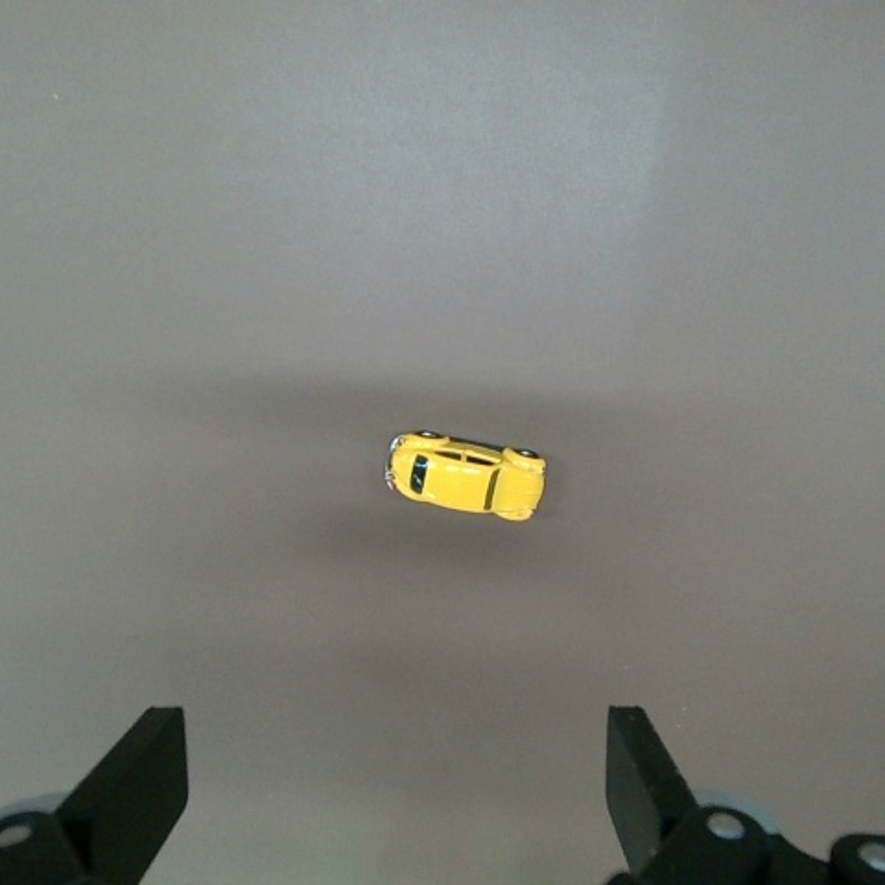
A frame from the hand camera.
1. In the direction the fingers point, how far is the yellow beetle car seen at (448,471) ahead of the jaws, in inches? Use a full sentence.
Along where the gripper points, the separation between its tips and the yellow beetle car seen at (448,471) is 12.2 in.
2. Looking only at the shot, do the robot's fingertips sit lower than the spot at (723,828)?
No.
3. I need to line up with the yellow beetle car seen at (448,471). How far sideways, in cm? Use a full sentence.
The arm's lateral step to align the jaws with the yellow beetle car seen at (448,471) is 1.3 cm right.
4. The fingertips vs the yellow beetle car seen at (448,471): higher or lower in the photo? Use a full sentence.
The fingertips are lower in the photo.
